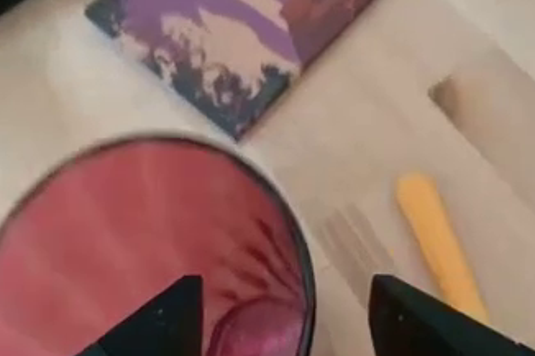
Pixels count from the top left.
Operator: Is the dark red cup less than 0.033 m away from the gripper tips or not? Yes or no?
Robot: no
